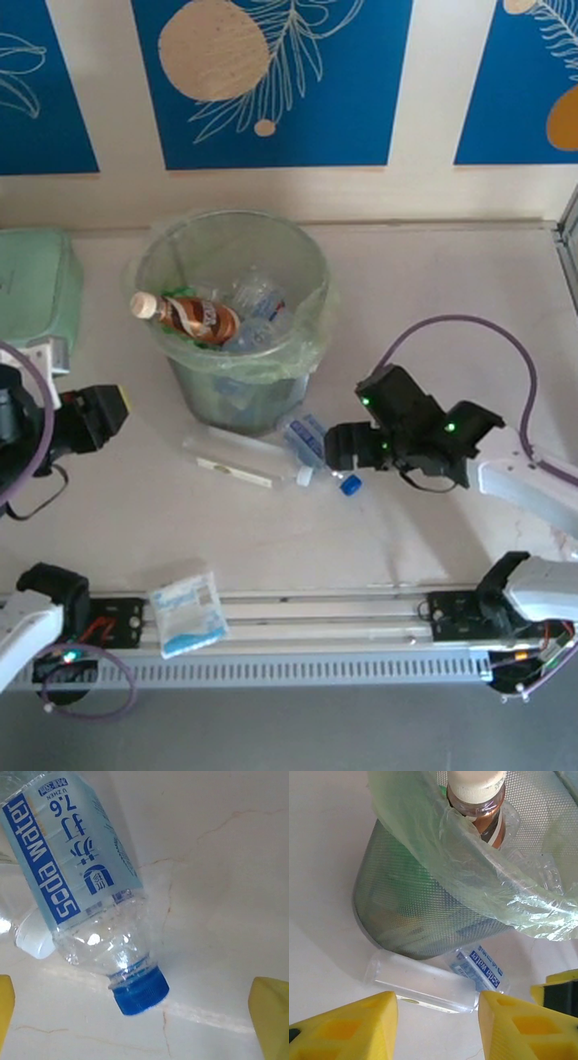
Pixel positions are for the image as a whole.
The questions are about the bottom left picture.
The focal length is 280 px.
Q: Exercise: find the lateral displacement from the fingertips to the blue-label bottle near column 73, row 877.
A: Probably 3.1 centimetres left.
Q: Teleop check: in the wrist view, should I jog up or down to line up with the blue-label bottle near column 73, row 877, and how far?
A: It's 1.4 centimetres up.
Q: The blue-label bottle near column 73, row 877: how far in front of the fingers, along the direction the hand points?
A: About 6.3 centimetres, forward only.
